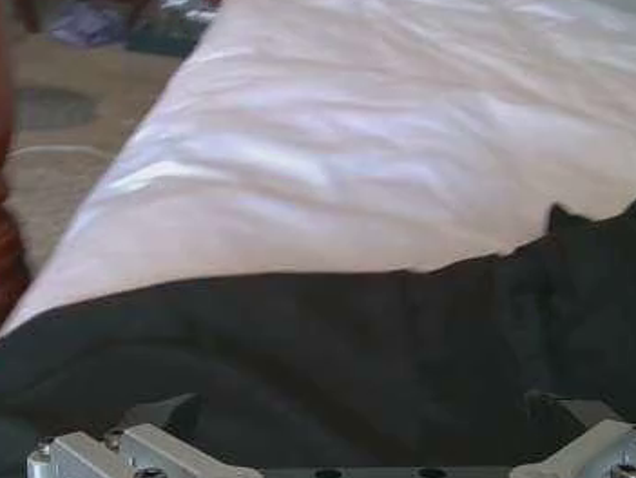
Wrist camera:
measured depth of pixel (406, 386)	306 millimeters
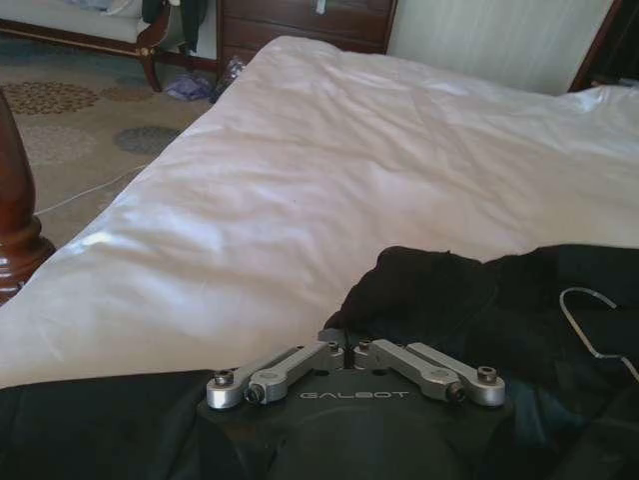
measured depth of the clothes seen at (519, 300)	386 millimeters
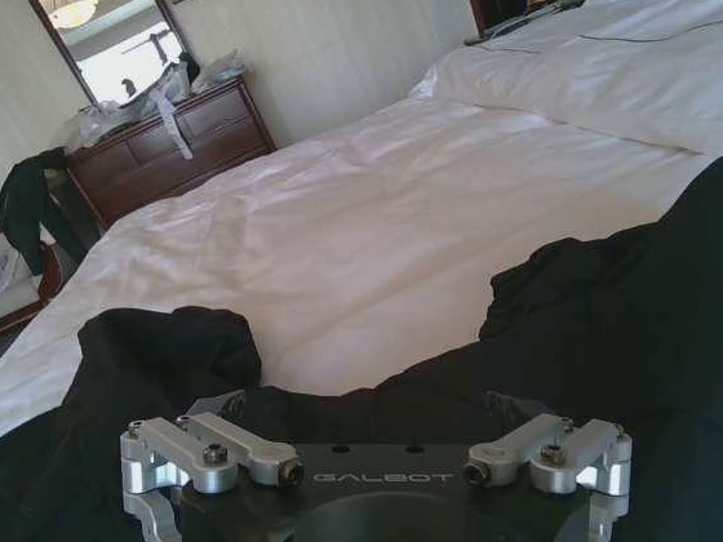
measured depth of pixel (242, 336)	431 millimeters
